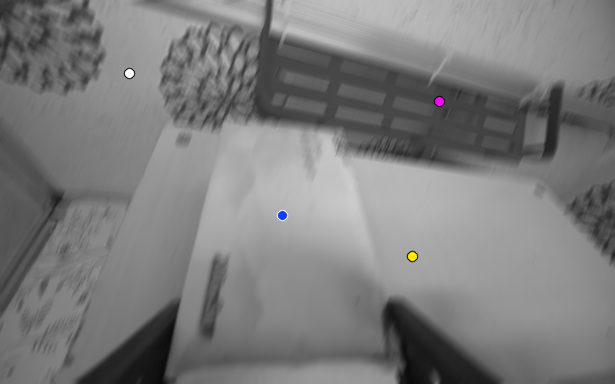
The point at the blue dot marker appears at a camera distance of 99 mm.
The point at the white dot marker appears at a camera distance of 325 mm.
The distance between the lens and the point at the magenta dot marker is 313 mm.
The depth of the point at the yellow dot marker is 182 mm.
